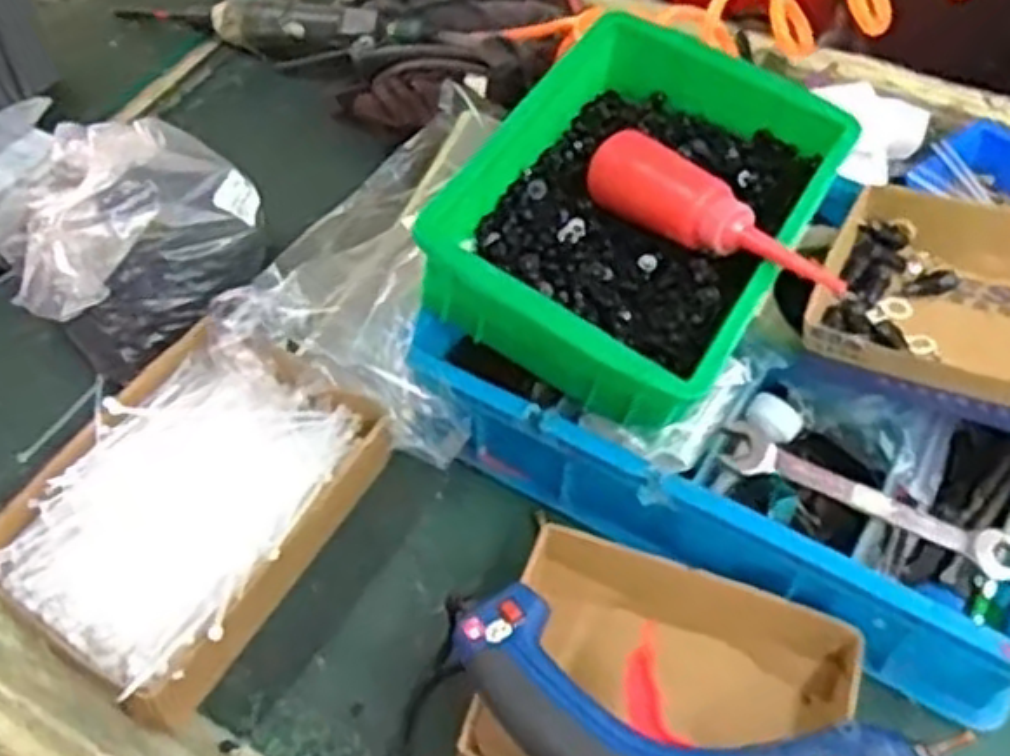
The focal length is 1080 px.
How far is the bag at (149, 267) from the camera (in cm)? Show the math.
Endpoints: (190, 133), (34, 315)
Actual size ≈ 15.0 cm
Size in pixels = √((190 − 34)² + (315 − 133)²) = 240 px
Distance = focal length × actual size / size in pixels = 1080 × 15.0 / 240 = 67.5 cm
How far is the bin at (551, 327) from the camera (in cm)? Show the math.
Endpoints: (716, 49), (525, 370)
Actual size ≈ 22.2 cm
Size in pixels = √((716 − 525)² + (370 − 49)²) = 374 px
Distance = focal length × actual size / size in pixels = 1080 × 22.2 / 374 = 64.1 cm
